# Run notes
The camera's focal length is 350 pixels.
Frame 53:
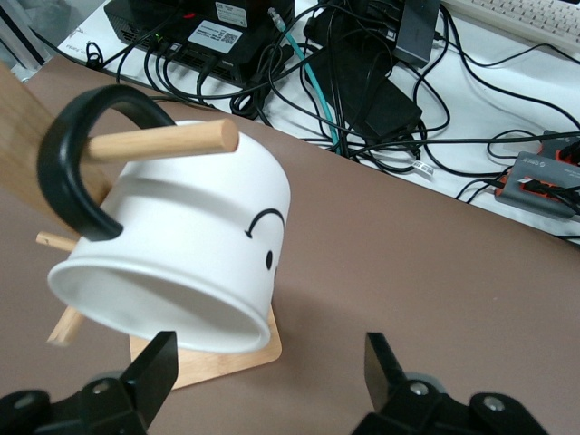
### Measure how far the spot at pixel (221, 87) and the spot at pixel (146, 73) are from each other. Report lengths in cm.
Looks like 11.5 centimeters.

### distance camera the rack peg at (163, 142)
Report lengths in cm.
Close to 10.7 centimeters.

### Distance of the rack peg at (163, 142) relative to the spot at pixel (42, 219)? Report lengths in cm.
They're about 45.0 centimeters apart.

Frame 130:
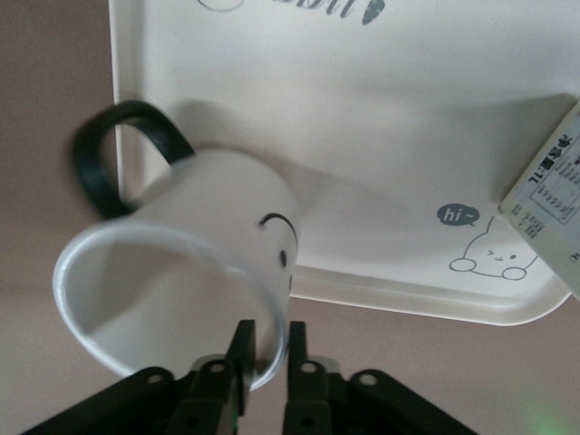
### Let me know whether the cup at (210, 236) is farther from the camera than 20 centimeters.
No

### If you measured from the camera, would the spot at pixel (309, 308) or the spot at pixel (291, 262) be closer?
the spot at pixel (291, 262)

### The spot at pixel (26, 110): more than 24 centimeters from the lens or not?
No

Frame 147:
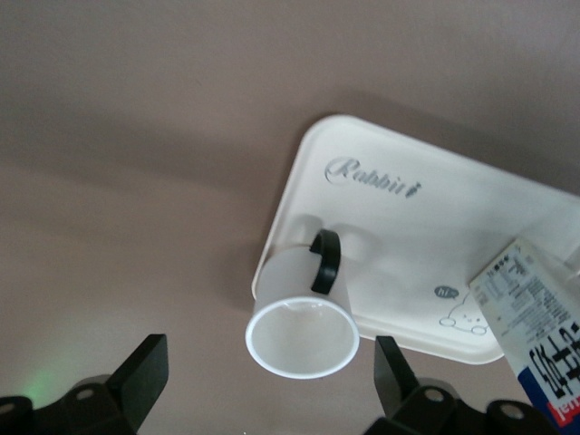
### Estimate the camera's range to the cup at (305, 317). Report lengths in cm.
Close to 36.6 centimeters.

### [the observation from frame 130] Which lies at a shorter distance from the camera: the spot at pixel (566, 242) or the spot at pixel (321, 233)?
The spot at pixel (566, 242) is the nearer one.

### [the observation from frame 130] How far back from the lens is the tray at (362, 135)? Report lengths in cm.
Maybe 19.0 centimeters.

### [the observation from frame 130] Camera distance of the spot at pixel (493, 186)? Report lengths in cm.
20.7 centimeters from the camera.

